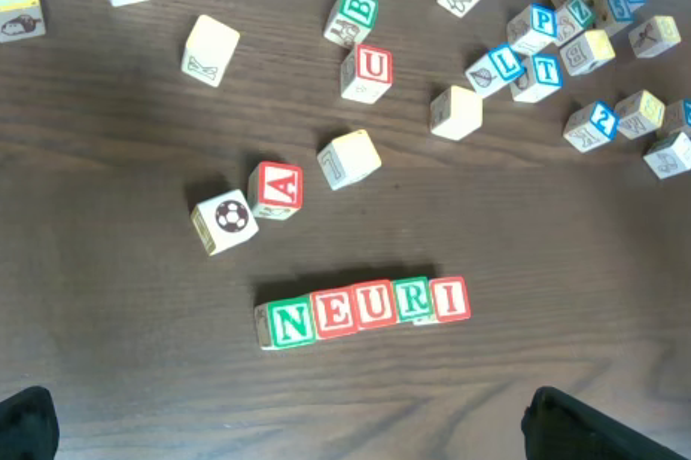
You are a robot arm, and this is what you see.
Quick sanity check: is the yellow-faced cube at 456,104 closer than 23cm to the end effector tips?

Nope.

